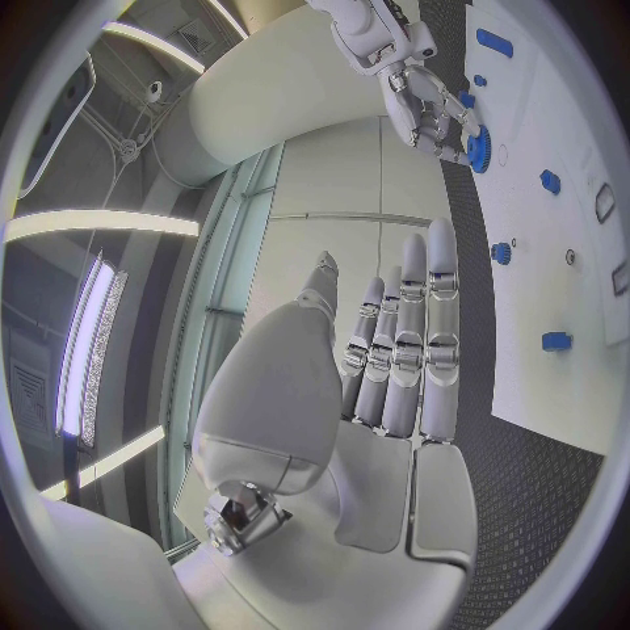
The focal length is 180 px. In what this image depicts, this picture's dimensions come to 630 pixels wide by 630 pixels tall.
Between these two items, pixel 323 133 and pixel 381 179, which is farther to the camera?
pixel 323 133

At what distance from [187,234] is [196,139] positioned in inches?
27.50

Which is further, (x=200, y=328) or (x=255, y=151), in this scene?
(x=200, y=328)

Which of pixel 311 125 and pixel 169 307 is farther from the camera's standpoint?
pixel 169 307

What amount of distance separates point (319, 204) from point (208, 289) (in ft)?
4.364

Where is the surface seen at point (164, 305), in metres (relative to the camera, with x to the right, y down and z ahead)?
(-1.500, -0.098, 1.367)

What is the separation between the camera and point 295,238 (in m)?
1.184

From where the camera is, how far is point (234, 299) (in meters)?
1.704

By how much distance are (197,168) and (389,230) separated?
6.033 feet

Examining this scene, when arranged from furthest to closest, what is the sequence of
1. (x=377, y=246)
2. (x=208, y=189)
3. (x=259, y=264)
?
(x=208, y=189) → (x=259, y=264) → (x=377, y=246)

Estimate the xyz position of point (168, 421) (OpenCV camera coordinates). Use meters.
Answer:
(-1.477, 0.826, 1.286)

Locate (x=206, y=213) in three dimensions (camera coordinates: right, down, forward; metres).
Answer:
(-1.099, -0.825, 1.449)

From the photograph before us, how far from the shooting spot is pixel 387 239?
38.70 inches

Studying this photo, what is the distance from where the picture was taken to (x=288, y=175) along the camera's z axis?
1316mm

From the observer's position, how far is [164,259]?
132.3 centimetres

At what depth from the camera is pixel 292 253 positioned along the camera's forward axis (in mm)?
1173

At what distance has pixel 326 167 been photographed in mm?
1204

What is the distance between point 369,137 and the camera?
113.6 cm

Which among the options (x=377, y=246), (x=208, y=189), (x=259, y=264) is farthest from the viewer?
(x=208, y=189)

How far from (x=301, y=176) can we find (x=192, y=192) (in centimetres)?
130.1

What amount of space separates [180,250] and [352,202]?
166.5 centimetres

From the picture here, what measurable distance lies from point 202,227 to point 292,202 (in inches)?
36.16

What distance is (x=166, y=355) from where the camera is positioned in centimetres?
125.9
